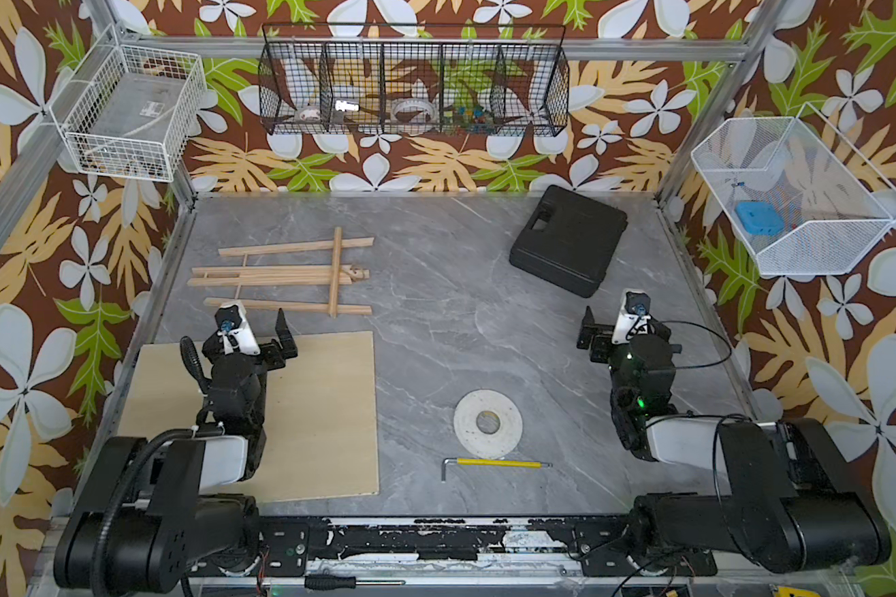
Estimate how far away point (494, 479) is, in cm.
82.6
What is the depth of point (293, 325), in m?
1.003
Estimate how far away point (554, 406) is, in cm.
90.2
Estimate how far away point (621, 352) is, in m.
0.794
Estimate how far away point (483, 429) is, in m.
0.870
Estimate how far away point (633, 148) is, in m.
1.163
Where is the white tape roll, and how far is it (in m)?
(479, 444), 0.854 m
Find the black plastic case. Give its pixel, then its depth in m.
(568, 230), 1.096 m
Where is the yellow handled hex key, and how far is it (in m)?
(455, 461), 0.837 m
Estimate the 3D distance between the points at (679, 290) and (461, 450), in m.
0.598
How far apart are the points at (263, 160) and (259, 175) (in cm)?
5.7
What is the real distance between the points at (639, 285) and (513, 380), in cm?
37.6
